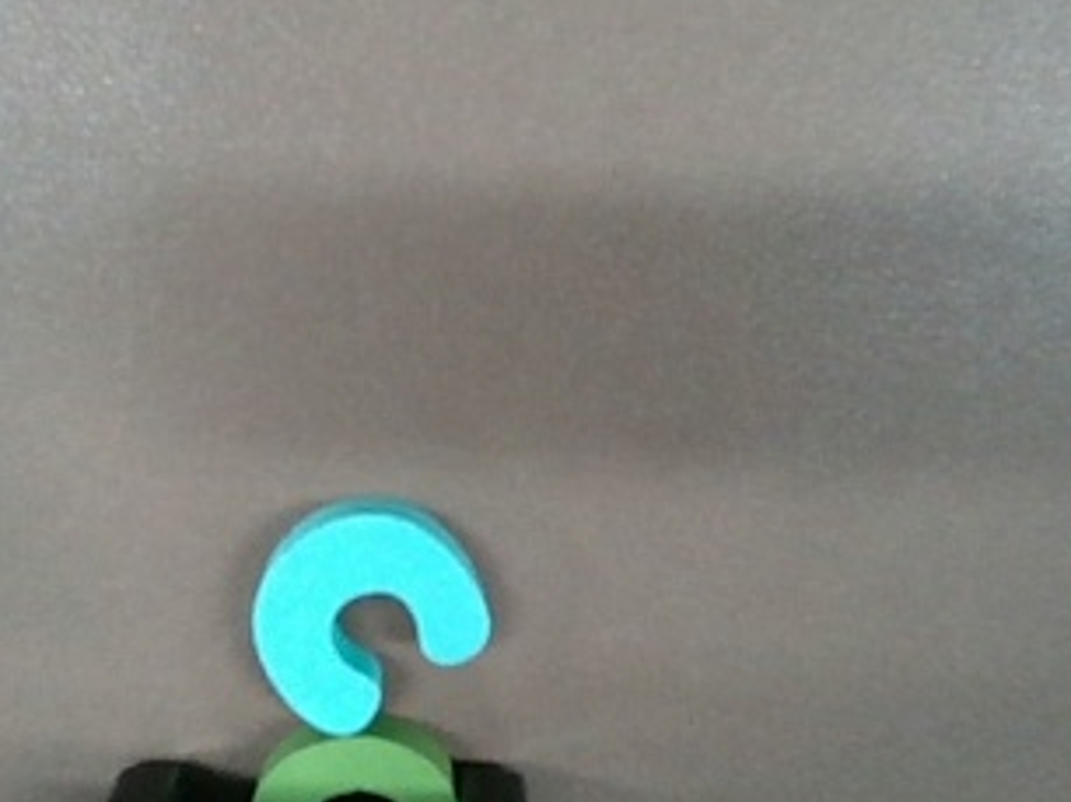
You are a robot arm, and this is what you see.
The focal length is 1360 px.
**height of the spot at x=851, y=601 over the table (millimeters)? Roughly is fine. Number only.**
0

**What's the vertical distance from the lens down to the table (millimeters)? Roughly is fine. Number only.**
149

